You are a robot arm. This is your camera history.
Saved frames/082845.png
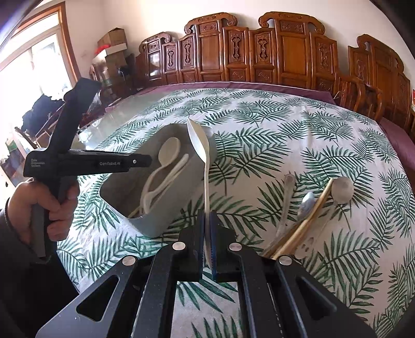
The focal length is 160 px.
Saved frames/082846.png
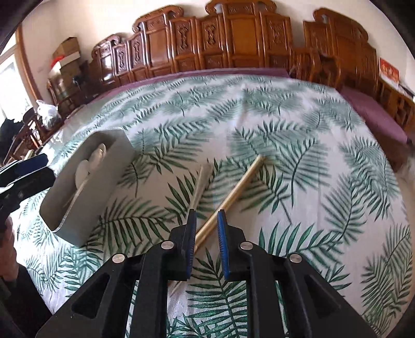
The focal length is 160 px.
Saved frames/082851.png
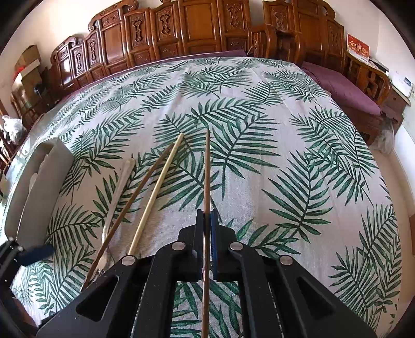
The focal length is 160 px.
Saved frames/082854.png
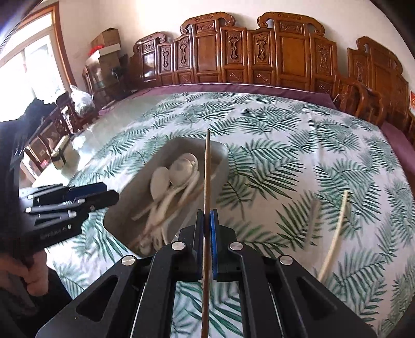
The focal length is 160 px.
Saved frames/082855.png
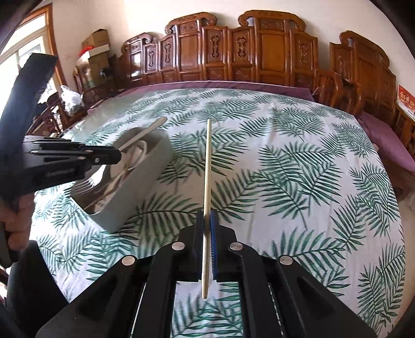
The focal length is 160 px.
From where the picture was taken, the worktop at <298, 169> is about 25.1 centimeters away.
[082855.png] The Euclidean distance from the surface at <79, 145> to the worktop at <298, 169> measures 33.4 centimeters.
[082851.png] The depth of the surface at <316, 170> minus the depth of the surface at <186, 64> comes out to -24.3 centimeters.
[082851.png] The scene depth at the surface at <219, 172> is 16.7 centimeters.
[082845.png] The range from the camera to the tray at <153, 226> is 18.4 centimeters.
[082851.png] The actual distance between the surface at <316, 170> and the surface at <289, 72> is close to 34.9 centimeters.
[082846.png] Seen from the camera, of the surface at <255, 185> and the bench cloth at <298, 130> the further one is the bench cloth at <298, 130>.
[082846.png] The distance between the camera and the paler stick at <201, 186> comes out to 20.4 centimeters.
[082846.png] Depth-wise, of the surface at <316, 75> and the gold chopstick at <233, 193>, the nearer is the gold chopstick at <233, 193>.
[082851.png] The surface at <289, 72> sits 33.4 centimeters from the camera.
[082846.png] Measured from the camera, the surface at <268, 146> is 23.2 centimeters away.
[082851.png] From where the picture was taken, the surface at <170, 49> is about 85.2 centimeters away.
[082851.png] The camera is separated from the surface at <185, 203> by 15.1 centimeters.
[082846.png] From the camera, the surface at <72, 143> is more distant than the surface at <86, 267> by 25.5 centimeters.
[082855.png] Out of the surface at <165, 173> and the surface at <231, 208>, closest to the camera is the surface at <231, 208>.
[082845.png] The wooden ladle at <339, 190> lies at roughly 18.5 centimeters from the camera.
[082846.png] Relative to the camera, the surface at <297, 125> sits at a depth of 25.9 centimeters.
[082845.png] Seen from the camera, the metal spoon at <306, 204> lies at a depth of 18.1 centimeters.
